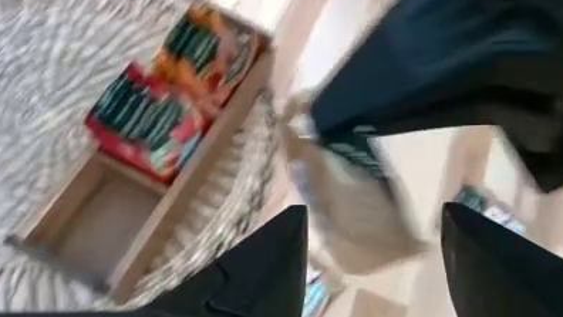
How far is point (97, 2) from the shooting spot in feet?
1.558

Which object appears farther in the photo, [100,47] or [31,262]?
[100,47]

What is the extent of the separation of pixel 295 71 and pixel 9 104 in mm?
256

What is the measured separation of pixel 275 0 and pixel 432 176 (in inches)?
10.08

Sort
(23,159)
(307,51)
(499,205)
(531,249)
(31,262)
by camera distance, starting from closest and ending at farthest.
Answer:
(531,249)
(31,262)
(23,159)
(499,205)
(307,51)

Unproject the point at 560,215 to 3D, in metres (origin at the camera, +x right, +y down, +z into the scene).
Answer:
(0.284, 0.058, 0.439)

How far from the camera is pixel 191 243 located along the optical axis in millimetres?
391

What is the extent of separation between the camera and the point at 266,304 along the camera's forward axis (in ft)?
0.228

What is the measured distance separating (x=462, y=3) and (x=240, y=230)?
30.5 centimetres

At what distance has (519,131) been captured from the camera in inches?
5.75

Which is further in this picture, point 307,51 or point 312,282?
point 307,51

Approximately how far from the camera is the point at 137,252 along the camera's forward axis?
1.106ft

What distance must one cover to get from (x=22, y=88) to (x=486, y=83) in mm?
419

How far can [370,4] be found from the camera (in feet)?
1.711

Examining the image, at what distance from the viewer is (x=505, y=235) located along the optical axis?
0.082 metres

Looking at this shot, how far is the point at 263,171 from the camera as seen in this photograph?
1.385 feet

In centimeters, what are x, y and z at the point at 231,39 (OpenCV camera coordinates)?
(-4.3, -10.4, 40.8)

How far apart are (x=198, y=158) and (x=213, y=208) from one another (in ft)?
0.179

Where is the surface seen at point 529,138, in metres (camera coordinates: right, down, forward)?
(0.084, -0.007, 0.148)

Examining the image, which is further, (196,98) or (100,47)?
(100,47)

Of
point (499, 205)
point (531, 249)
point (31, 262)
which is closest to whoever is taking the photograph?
point (531, 249)

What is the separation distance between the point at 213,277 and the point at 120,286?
0.957 feet

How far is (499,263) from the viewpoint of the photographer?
0.235 feet
